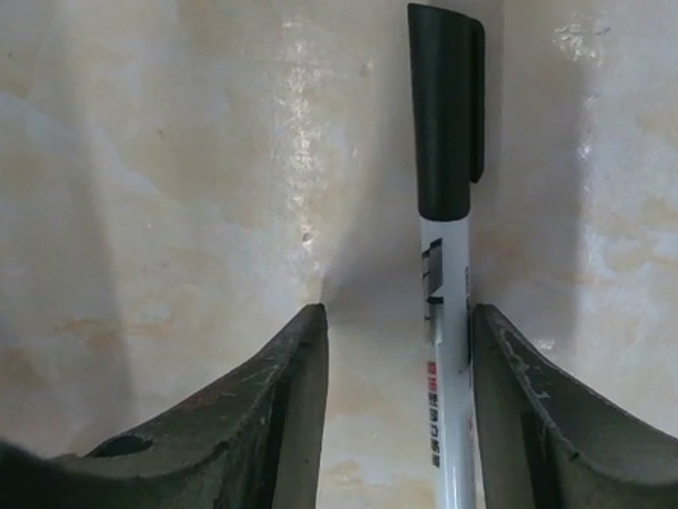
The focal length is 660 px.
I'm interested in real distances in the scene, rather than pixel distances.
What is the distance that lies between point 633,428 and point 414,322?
7.5 centimetres

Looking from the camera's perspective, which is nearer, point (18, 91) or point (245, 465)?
point (245, 465)

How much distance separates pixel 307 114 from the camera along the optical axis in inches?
5.48

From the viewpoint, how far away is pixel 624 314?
0.142m

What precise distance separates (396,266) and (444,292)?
1.3 cm

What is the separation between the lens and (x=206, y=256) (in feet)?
0.518

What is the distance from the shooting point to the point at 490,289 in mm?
146

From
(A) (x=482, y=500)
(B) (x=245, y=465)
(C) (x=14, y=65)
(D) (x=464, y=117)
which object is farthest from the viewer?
(A) (x=482, y=500)

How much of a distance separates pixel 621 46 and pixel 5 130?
0.135 m

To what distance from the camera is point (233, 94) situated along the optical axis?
141mm

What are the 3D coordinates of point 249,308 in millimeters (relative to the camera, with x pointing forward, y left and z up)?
(161, 21, -13)

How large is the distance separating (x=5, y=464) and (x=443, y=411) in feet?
0.421

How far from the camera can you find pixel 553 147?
131 mm

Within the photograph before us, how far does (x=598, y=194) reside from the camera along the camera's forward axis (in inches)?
5.21

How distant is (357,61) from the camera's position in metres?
0.133

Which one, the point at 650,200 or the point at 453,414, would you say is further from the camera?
the point at 453,414

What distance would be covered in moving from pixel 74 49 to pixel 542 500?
0.129 metres

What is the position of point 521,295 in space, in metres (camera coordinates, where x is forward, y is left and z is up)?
(0.145, -0.042, -0.009)

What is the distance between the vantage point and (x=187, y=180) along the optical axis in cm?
15.1

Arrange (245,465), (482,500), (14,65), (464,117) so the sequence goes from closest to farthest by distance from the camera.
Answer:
(245,465)
(464,117)
(14,65)
(482,500)

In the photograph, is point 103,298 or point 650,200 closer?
point 650,200

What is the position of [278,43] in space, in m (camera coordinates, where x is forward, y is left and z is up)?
(0.135, 0.012, 0.043)

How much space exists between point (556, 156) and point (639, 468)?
0.081 m
